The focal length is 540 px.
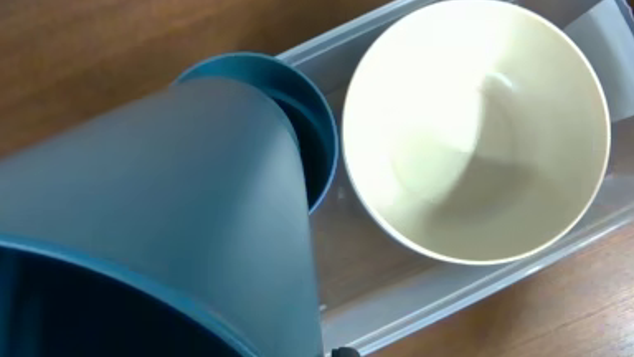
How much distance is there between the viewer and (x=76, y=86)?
1.428ft

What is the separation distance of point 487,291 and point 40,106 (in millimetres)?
367

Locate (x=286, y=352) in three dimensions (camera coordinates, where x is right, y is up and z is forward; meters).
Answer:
(-0.004, -0.023, 0.071)

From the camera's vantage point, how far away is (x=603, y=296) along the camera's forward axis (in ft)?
1.37

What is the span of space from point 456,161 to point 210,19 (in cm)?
22.6

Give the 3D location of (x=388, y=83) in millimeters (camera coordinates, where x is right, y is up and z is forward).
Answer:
(50, 66, 376)

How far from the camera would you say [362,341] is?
1.067 feet

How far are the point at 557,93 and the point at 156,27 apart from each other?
1.017ft

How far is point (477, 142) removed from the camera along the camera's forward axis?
15.53 inches

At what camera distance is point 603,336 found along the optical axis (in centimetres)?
41.4

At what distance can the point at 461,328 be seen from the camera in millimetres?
416

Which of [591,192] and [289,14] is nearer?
[591,192]

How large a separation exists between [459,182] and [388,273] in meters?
0.09

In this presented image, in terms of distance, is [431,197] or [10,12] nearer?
[431,197]

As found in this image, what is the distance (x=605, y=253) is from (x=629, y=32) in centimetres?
17.4

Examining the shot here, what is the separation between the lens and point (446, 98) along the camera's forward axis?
397mm

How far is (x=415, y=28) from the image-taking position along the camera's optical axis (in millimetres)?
345

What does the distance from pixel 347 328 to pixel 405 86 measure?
0.19 metres

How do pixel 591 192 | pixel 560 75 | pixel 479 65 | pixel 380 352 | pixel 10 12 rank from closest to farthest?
pixel 591 192
pixel 560 75
pixel 479 65
pixel 380 352
pixel 10 12

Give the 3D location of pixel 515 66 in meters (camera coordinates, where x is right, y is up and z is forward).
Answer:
(0.139, 0.078, 0.371)

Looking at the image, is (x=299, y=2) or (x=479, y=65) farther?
(x=299, y=2)

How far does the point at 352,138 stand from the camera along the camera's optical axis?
345 mm

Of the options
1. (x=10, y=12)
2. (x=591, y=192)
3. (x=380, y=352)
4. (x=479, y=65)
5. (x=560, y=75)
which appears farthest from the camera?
(x=10, y=12)
